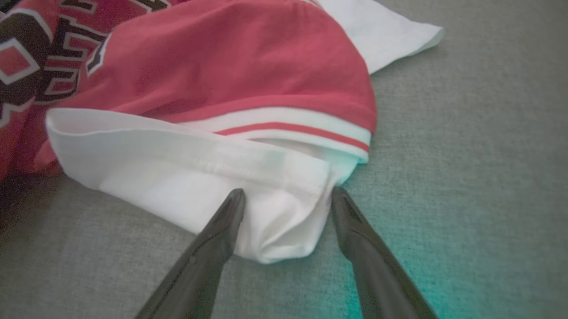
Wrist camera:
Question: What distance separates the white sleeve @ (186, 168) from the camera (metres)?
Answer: 0.109

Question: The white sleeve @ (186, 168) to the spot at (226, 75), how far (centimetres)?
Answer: 5.3

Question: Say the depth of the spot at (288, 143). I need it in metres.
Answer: 0.102

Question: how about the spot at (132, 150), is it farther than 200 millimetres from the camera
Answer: No

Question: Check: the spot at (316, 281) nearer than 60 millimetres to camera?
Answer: No

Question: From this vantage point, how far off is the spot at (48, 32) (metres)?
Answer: 0.102

